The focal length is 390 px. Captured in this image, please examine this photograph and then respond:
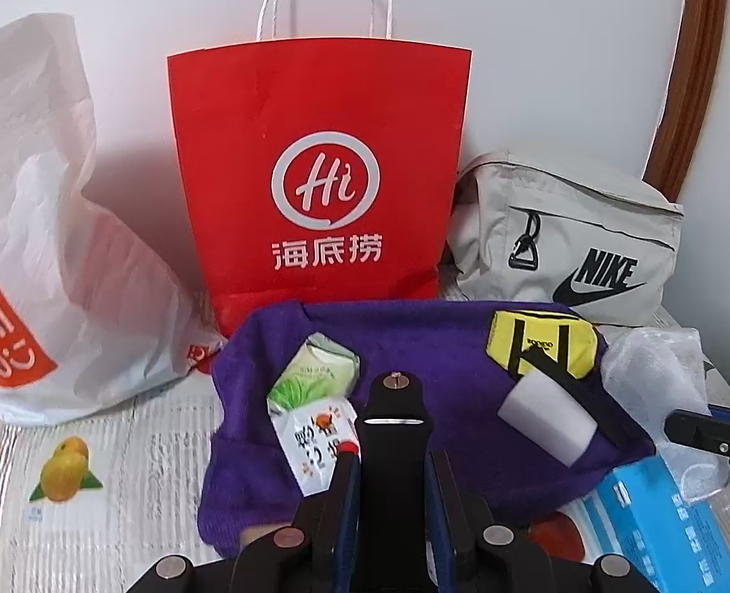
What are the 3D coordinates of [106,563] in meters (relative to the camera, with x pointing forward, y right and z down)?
(0.185, -0.196, 0.180)

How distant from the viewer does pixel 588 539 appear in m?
0.219

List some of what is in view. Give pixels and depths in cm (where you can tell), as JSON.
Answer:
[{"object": "white wall", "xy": [523, 21]}, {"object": "red paper bag", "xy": [322, 179], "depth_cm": 29.6}, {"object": "plastic bag", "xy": [19, 211]}]

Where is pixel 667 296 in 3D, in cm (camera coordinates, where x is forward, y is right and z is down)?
(58.2, 57.6, -2.7)

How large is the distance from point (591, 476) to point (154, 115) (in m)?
0.503

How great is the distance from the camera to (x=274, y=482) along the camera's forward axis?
230 millimetres

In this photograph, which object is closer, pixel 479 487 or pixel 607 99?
pixel 479 487

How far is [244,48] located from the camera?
22.2cm

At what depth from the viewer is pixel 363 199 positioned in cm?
31.4

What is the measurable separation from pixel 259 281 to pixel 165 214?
148mm

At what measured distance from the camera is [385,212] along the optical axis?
1.067 ft

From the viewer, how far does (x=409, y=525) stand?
9.8cm

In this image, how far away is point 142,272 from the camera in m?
0.279

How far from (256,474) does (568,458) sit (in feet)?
0.793

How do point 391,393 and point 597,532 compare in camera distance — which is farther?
point 597,532

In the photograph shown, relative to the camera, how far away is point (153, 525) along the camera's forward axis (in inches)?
8.50

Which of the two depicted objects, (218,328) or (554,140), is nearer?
(218,328)

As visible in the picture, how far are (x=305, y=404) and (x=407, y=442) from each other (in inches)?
7.01
